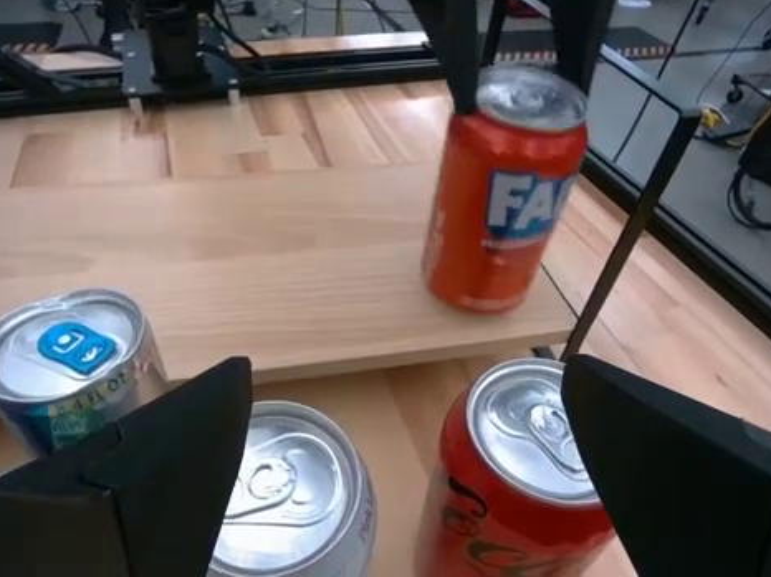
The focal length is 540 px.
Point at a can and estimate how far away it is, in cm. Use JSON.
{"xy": [500, 199], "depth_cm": 24.8}
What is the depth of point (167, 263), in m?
0.333
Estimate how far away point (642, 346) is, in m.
0.361
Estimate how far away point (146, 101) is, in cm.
57.6
